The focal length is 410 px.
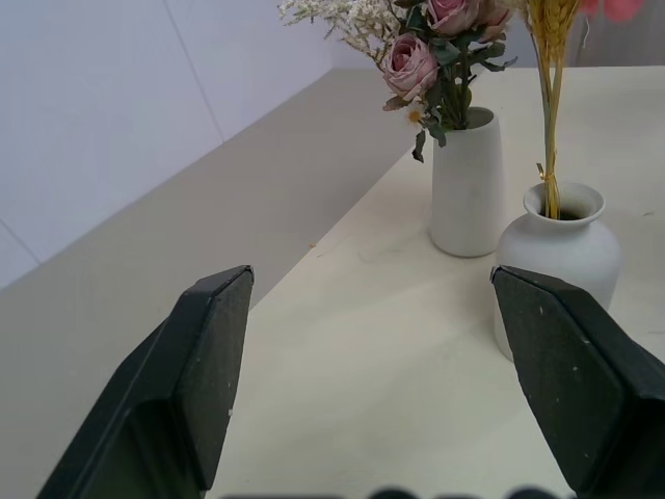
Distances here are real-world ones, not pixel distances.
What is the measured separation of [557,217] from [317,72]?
2.683ft

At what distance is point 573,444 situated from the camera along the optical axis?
0.071m

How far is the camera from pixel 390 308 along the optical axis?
15.60 inches

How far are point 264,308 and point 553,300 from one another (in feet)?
1.248

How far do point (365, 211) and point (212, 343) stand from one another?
467 millimetres

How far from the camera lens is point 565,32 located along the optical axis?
209 millimetres

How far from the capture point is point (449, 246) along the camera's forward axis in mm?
422

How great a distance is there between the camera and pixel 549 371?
0.078 m

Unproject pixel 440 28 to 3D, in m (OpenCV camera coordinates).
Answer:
(0.065, -0.136, 0.247)

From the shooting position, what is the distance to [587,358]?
2.61 inches

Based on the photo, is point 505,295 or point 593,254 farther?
point 593,254

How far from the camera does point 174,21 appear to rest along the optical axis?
2.195 ft

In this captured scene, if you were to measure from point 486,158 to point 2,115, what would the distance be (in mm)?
601

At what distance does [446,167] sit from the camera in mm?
371

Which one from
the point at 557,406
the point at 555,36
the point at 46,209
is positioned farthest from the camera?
the point at 46,209

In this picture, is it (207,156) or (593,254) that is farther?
(207,156)

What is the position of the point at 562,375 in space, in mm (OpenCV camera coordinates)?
(42, 23, 74)

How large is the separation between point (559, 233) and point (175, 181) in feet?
2.109

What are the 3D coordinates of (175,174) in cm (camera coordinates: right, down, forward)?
(-29.2, -14.3, 75.4)

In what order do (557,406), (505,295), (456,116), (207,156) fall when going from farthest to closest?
(207,156) > (456,116) > (505,295) > (557,406)

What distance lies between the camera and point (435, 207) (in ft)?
1.361

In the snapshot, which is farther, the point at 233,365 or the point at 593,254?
the point at 593,254

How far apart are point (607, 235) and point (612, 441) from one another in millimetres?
227
